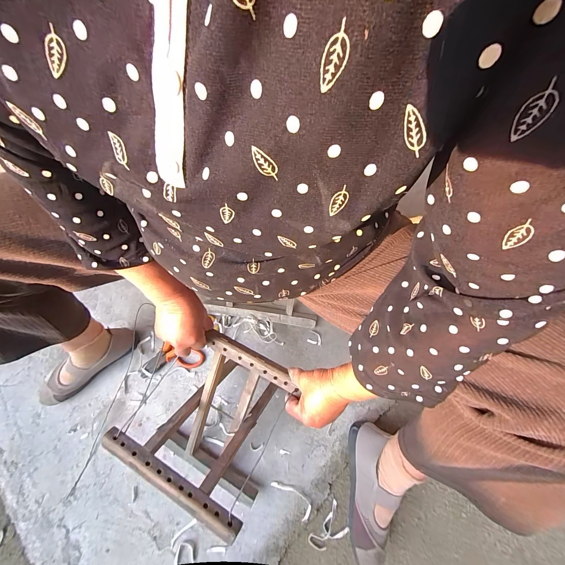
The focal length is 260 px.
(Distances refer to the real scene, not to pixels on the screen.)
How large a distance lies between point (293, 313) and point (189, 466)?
0.393m

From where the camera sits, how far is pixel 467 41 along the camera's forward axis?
0.291 ft

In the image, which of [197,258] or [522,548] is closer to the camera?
[197,258]

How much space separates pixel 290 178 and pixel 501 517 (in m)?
0.512

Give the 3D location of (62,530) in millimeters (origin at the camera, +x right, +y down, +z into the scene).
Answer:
(-424, 477, 508)

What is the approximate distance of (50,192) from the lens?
0.811 ft

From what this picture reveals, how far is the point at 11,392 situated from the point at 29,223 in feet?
1.870

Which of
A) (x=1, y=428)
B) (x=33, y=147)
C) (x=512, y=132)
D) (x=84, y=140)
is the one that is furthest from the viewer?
(x=1, y=428)

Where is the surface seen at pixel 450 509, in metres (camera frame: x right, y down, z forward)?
(0.330, 0.447, 0.519)

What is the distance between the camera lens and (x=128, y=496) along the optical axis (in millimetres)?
530

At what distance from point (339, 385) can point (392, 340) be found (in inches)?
4.13

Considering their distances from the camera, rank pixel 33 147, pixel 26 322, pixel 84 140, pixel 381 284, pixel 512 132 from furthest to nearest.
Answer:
pixel 26 322
pixel 381 284
pixel 33 147
pixel 84 140
pixel 512 132

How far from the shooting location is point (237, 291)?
0.285 metres

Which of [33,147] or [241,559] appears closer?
[33,147]

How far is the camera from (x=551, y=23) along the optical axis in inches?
3.20

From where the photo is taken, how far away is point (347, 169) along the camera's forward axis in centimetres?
13.3

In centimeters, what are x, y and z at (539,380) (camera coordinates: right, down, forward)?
(22.4, 8.6, 23.0)

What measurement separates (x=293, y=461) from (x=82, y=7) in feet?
2.175

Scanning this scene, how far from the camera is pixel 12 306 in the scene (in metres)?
0.380

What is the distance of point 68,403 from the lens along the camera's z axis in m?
0.610

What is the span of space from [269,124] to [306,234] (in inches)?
2.81

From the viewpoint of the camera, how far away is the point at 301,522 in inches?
20.23

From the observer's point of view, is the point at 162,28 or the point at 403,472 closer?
the point at 162,28
